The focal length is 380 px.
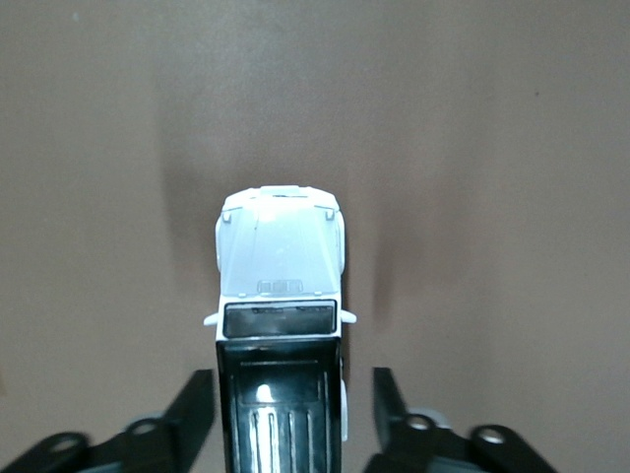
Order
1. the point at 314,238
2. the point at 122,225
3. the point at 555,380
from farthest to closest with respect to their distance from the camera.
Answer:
the point at 555,380
the point at 122,225
the point at 314,238

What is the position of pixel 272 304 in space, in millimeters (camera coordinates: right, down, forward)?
(-17, 23, 138)

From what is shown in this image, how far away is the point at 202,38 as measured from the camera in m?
0.16

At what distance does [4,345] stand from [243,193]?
13.2 centimetres

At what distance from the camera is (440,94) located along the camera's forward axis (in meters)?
0.17

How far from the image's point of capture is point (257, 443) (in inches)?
5.14

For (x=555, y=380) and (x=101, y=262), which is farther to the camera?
(x=555, y=380)

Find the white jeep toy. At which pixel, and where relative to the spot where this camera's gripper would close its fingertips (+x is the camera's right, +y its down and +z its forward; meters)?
(280, 297), offset (-0.004, -0.042, -0.024)

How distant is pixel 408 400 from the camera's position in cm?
18.8

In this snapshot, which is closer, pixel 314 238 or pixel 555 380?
pixel 314 238

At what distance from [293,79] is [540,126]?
11.2 cm

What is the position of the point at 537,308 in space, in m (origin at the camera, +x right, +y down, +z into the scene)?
(0.107, 0.033, 0.184)

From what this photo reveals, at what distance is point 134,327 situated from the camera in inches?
6.88

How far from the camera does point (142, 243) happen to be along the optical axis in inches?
6.65

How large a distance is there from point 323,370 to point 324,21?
5.45 inches

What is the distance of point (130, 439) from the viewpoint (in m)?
0.11

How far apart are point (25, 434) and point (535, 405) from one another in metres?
0.25

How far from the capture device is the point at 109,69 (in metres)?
0.16
